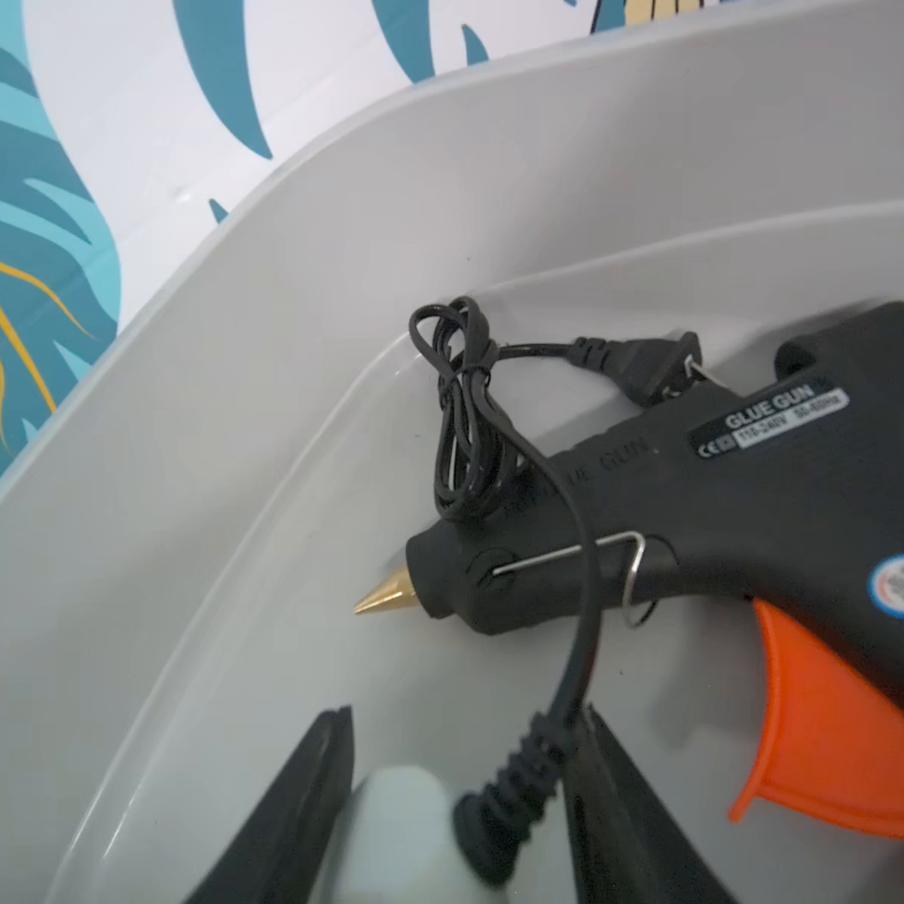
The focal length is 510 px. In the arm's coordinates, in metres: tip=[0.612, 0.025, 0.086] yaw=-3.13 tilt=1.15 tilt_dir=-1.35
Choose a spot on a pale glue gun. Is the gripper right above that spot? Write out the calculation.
Pale glue gun: pixel (396, 816)
Where the gripper would land: (542, 770)
Offset right in the picture ~ -0.001 m
Offset up in the picture ~ -0.013 m
Picture right, in the arm's axes = (cos(yaw), sin(yaw)) = (cos(-3.13), sin(-3.13)) = (-1.000, -0.012)
Picture up, in the arm's axes = (-sin(yaw), cos(yaw)) = (0.012, -1.000)
Move = offset right * picture right + offset up * picture up = -0.001 * (-1.000, -0.012) + (-0.013) * (0.012, -1.000) = (0.001, 0.013) m
Goal = tip + move = (0.612, 0.025) + (0.001, 0.013) = (0.613, 0.038) m
Length of the move = sqrt(0.001**2 + 0.013**2) = 0.013 m
Lined up (within 0.02 m)? 0.013 < 0.02, so yes
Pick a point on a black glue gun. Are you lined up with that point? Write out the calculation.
Black glue gun: pixel (799, 499)
Where the gripper would land: (542, 770)
Offset right in the picture ~ 0.072 m
Offset up in the picture ~ 0.041 m
Picture right, in the arm's axes = (cos(yaw), sin(yaw)) = (cos(-3.13), sin(-3.13)) = (-1.000, -0.012)
Picture up, in the arm's axes = (-sin(yaw), cos(yaw)) = (0.012, -1.000)
Move = offset right * picture right + offset up * picture up = 0.072 * (-1.000, -0.012) + 0.041 * (0.012, -1.000) = (-0.072, -0.042) m
Goal = tip + move = (0.612, 0.025) + (-0.072, -0.042) = (0.540, -0.017) m
Length of the move = sqrt((-0.072)**2 + (-0.042)**2) = 0.083 m
Lined up (within 0.02 m)? 0.083 >= 0.02, so no
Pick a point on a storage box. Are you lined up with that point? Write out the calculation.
Storage box: pixel (133, 470)
Where the gripper would land: (542, 770)
Offset right in the picture ~ -0.112 m
Offset up in the picture ~ 0.077 m
Picture right, in the arm's axes = (cos(yaw), sin(yaw)) = (cos(-3.13), sin(-3.13)) = (-1.000, -0.012)
Picture up, in the arm's axes = (-sin(yaw), cos(yaw)) = (0.012, -1.000)
Move = offset right * picture right + offset up * picture up = -0.112 * (-1.000, -0.012) + 0.077 * (0.012, -1.000) = (0.113, -0.076) m
Goal = tip + move = (0.612, 0.025) + (0.113, -0.076) = (0.725, -0.051) m
Length of the move = sqrt(0.113**2 + (-0.076)**2) = 0.136 m
Lined up (within 0.02 m)? 0.136 >= 0.02, so no
